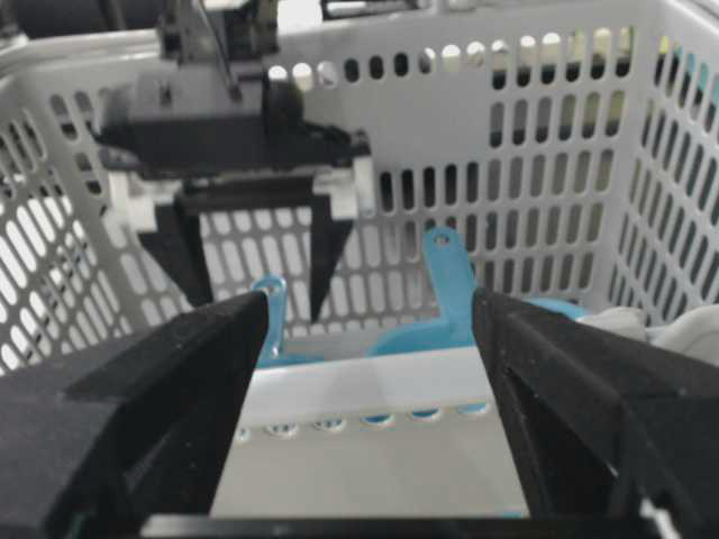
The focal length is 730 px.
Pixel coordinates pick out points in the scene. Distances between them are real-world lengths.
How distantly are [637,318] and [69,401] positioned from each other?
18.2 cm

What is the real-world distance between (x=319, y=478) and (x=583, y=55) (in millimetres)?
346

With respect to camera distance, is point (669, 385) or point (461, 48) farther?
point (461, 48)

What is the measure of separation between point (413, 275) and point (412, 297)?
1.7cm

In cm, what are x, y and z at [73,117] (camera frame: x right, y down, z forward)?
(-18.5, -10.7, 48.1)

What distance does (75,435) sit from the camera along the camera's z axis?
3.18 inches

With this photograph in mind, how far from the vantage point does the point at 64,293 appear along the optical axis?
19.00 inches

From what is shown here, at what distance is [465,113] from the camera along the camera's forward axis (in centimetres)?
50.0

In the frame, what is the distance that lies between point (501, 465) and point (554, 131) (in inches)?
12.07

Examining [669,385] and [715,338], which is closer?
[669,385]

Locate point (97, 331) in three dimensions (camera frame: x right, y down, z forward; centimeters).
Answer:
(-17.8, 3.6, 50.3)

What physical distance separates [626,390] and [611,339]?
24mm

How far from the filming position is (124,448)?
0.284 feet

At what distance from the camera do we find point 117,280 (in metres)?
0.538

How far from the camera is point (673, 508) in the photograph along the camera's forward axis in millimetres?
78

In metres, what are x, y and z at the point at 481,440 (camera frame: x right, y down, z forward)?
(0.046, 0.058, 0.264)

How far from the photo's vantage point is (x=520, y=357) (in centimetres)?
12.2

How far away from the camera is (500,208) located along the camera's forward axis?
1.780 feet

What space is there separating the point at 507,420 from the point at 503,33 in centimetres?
38.6

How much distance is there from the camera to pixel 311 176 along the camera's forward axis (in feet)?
1.207

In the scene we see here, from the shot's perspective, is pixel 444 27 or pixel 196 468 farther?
pixel 444 27

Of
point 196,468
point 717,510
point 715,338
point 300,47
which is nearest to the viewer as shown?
point 717,510

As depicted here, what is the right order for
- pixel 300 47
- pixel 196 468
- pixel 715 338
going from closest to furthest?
pixel 196 468 → pixel 715 338 → pixel 300 47
